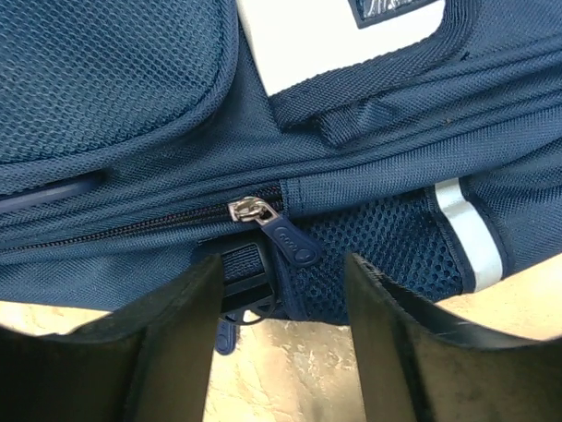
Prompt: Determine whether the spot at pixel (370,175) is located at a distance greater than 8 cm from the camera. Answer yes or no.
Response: Yes

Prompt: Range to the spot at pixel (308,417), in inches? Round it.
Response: Around 8 in

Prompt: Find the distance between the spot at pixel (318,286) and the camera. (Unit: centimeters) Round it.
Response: Around 14 cm

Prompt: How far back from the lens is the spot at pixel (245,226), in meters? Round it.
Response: Around 0.13 m

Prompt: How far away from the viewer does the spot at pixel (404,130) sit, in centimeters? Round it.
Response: Around 12 cm

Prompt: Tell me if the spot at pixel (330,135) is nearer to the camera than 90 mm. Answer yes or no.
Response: No

